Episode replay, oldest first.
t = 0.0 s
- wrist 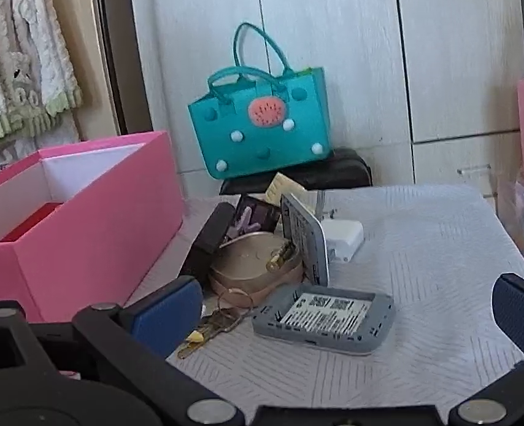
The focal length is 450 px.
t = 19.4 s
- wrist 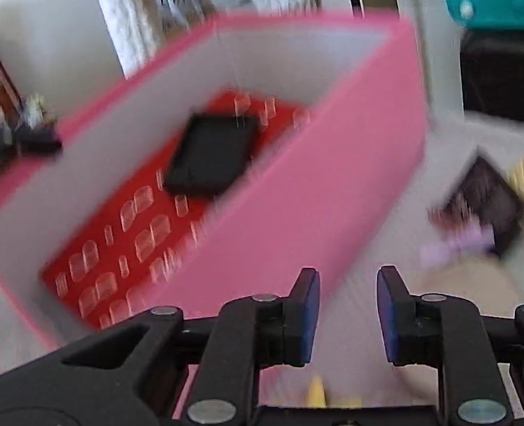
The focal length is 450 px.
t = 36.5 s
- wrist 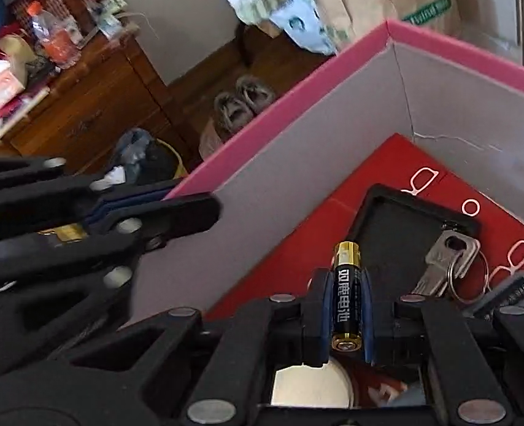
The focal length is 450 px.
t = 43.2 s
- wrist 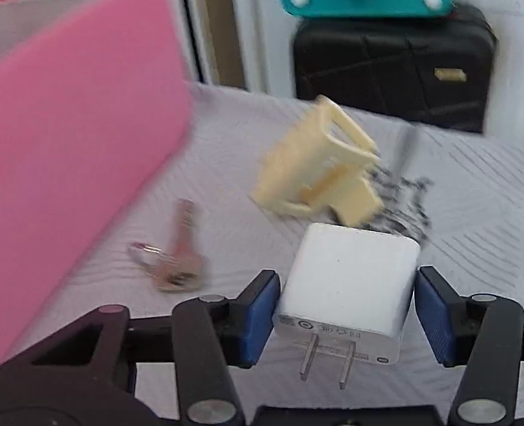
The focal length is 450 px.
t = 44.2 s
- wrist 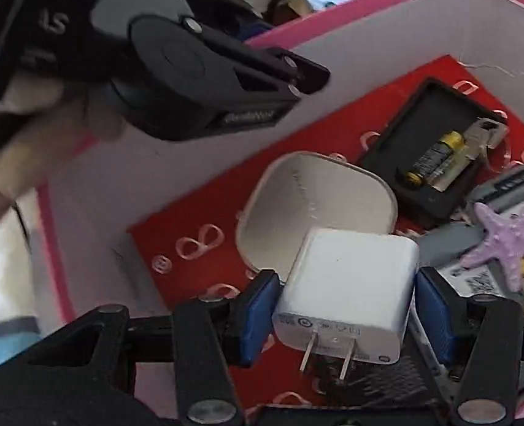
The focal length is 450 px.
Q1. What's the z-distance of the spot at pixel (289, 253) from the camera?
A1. 22.4 centimetres

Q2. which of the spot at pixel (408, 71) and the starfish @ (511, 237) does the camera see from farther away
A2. the spot at pixel (408, 71)

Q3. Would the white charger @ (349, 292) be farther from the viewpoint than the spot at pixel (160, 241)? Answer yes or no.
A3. no

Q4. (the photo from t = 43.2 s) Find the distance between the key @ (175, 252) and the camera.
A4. 22.5 centimetres

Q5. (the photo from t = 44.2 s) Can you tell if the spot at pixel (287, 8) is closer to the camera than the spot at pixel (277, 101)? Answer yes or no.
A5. no

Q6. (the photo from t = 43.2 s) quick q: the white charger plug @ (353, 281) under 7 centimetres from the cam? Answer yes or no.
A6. no

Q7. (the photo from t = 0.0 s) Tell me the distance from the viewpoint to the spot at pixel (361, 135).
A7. 118.9 centimetres

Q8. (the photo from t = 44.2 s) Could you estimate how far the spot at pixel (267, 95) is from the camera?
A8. 17.1 centimetres

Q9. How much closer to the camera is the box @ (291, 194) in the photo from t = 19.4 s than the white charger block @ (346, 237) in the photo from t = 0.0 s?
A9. 17.4 centimetres

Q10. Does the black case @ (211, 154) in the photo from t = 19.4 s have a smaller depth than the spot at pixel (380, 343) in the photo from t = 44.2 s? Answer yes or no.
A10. no

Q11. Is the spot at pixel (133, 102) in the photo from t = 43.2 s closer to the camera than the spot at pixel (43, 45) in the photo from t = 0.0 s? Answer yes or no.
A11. yes

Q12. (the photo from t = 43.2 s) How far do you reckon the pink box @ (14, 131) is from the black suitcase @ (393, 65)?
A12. 65.6 centimetres

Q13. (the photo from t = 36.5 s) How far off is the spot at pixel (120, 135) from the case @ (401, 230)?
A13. 102.2 centimetres

